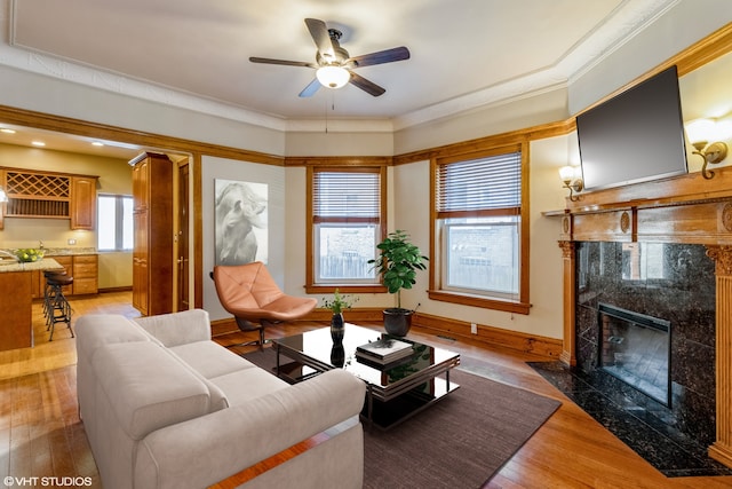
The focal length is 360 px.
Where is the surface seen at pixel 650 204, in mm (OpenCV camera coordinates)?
(1967, -277, 2457)

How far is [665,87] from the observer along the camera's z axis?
2305 millimetres

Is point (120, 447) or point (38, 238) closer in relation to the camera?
point (120, 447)

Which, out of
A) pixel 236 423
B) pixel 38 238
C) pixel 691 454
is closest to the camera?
pixel 236 423

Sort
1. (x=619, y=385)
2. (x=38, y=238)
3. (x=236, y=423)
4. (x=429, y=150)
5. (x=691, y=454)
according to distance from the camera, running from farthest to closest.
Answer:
(x=38, y=238)
(x=429, y=150)
(x=619, y=385)
(x=691, y=454)
(x=236, y=423)

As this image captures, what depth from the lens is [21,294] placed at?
3.81 m

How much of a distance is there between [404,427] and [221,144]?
4.00 metres

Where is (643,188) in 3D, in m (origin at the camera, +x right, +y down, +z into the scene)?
(2.04, -0.41, 2.61)

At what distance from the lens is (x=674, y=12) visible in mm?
2426

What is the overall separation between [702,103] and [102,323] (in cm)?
390

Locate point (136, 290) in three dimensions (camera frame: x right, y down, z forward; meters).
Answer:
(-3.66, 0.73, 5.67)

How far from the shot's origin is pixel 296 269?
5184 millimetres

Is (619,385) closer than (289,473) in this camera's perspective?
No

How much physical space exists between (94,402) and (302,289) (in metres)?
3.47

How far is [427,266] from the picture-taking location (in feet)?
15.8

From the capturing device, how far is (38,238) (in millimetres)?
6770

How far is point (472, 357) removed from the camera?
3.71m

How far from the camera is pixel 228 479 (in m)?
1.20

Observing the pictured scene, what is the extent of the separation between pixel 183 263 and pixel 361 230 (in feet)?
8.26

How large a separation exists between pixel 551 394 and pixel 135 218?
6.10 meters

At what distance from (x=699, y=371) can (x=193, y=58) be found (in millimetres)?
4647

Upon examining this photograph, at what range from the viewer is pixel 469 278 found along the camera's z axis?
4543 mm

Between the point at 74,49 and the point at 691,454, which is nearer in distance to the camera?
the point at 691,454
